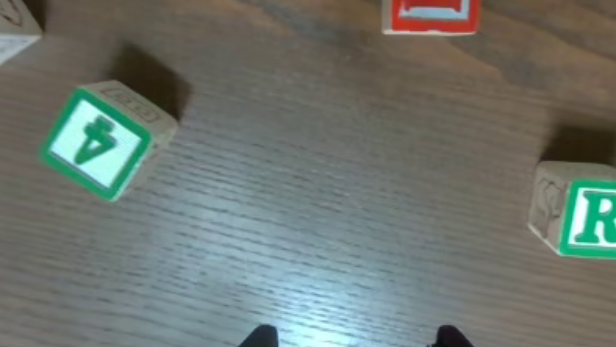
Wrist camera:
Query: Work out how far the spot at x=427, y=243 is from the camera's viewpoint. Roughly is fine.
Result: 21 centimetres
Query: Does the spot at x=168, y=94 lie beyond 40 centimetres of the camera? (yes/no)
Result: No
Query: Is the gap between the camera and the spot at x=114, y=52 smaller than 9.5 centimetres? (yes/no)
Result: No
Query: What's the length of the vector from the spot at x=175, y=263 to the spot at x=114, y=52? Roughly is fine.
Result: 9 centimetres
